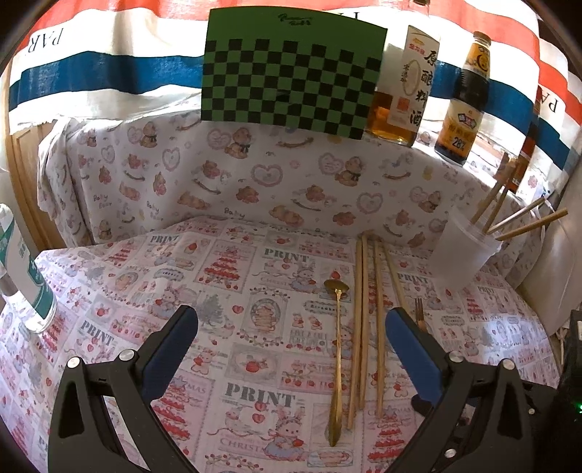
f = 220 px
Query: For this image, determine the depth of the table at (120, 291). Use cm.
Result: About 19.5 centimeters.
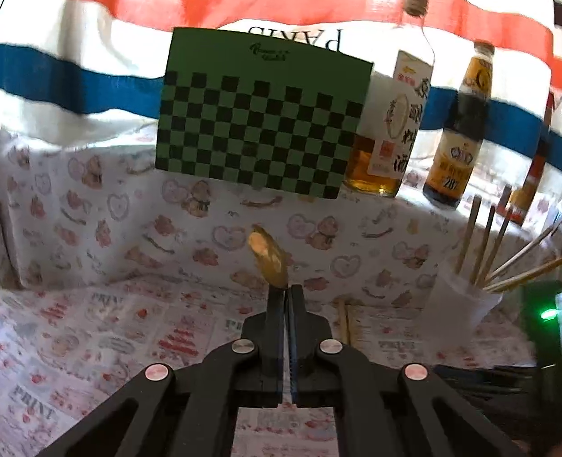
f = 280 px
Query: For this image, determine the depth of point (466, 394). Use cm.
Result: About 13.6 centimeters.
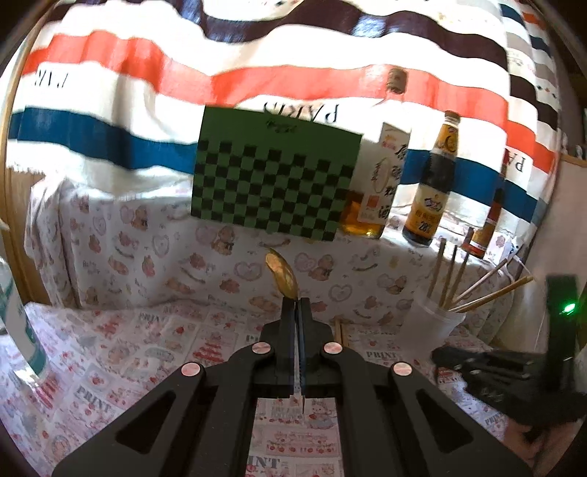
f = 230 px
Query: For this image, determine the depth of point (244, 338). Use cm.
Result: About 28.0 centimeters.
